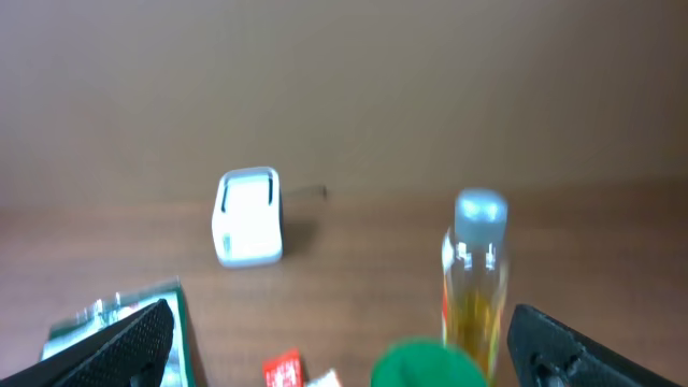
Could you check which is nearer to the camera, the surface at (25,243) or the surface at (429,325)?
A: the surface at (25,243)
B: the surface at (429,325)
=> B
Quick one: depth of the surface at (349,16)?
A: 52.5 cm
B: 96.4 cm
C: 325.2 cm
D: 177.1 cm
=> A
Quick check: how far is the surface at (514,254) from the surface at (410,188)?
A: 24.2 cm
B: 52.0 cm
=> A
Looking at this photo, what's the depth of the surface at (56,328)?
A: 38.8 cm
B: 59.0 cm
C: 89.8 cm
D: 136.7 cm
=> A
